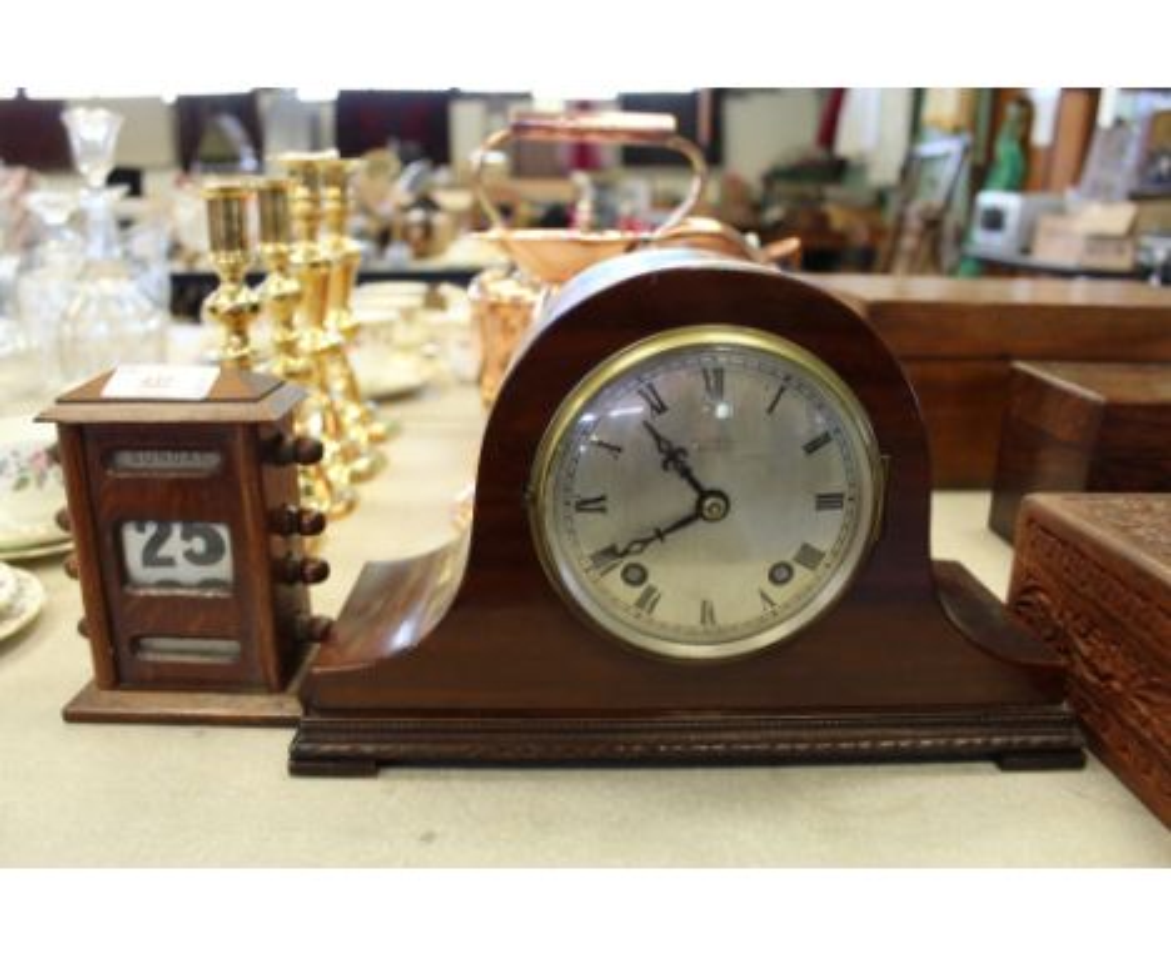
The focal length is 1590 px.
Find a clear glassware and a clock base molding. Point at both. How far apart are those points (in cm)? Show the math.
Clear glassware: pixel (106, 269), depth ≈ 134.6 cm
Clock base molding: pixel (696, 737), depth ≈ 79.6 cm
Difference across the image ≈ 55.3 cm
Depth difference = 134.6 − 79.6 = 55.0 cm
Straight-line distance = √(difference across the image² + depth difference²) = √(55.3² + 55.0²) = 78.0 cm
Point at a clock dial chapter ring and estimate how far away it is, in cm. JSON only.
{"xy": [706, 491], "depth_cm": 77.1}
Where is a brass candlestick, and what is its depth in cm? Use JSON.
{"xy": [296, 361], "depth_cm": 108.5}
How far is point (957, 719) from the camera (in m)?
0.802
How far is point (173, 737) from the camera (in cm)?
81.8
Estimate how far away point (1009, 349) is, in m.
1.196
